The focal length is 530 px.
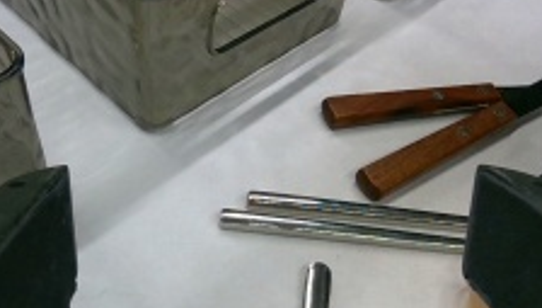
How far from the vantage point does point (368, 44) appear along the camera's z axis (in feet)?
1.032

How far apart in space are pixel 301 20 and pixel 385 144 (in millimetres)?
81

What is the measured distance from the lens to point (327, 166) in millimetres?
250

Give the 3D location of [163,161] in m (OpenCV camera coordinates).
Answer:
(-0.050, 0.003, 0.237)

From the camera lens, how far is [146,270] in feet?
0.659

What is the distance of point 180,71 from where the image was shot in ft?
0.750

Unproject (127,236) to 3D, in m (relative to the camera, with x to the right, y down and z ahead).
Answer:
(-0.059, 0.034, 0.209)

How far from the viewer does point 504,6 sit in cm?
36.3

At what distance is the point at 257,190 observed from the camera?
235 mm

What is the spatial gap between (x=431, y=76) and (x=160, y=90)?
15.9 cm

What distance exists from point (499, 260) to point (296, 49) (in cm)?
22.6

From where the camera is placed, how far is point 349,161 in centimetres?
25.3

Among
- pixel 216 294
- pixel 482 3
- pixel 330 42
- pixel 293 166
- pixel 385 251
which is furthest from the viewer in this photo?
pixel 482 3

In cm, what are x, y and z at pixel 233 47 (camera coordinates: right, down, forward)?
(-1.8, -5.1, 24.9)

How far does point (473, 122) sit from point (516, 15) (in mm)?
132

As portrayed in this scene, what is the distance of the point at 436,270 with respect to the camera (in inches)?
8.72

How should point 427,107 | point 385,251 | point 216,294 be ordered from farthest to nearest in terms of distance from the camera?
point 427,107
point 385,251
point 216,294

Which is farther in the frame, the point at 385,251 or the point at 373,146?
the point at 373,146

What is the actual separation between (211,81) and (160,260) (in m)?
0.092

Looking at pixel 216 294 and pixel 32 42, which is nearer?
pixel 216 294

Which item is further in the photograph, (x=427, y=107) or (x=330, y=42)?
(x=330, y=42)

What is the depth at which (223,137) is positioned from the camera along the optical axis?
252mm

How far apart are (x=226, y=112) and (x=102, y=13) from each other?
3.06 inches
